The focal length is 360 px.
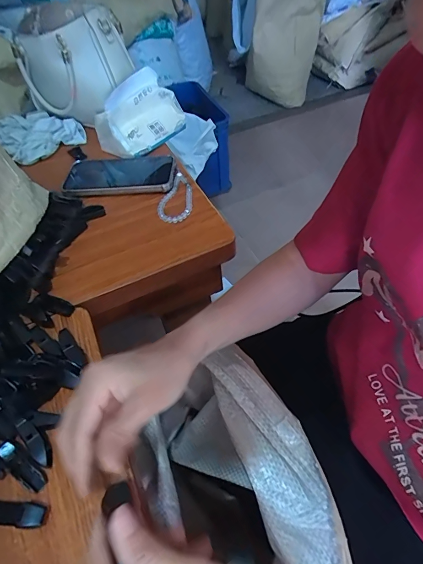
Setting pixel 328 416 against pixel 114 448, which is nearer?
pixel 114 448

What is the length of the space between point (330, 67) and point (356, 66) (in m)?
0.122

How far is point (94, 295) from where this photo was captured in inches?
16.64

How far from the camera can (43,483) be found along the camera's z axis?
0.977ft

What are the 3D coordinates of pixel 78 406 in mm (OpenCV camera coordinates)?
(-94, 88, 254)

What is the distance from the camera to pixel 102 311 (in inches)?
17.34

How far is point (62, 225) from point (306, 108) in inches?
64.77

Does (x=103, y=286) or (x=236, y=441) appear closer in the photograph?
(x=236, y=441)

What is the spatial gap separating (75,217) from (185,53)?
1.394 m

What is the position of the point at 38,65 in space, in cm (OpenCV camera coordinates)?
(-28.4, -35.4, 58.9)

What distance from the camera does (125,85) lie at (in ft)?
1.826

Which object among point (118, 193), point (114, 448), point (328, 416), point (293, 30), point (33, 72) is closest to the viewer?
point (114, 448)

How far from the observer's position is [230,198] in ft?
4.628

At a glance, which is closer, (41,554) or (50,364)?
(41,554)

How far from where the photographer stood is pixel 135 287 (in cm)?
43.9

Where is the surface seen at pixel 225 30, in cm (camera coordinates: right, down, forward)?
(8.3, -150.2, 214.8)

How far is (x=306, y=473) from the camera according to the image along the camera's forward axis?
1.069ft

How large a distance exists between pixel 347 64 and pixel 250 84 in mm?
472

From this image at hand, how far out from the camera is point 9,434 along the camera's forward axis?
1.044 ft

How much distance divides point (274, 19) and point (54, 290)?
5.300ft

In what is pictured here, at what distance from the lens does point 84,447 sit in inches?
9.59

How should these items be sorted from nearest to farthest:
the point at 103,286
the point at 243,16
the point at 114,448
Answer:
the point at 114,448, the point at 103,286, the point at 243,16

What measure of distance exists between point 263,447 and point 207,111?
4.653 feet
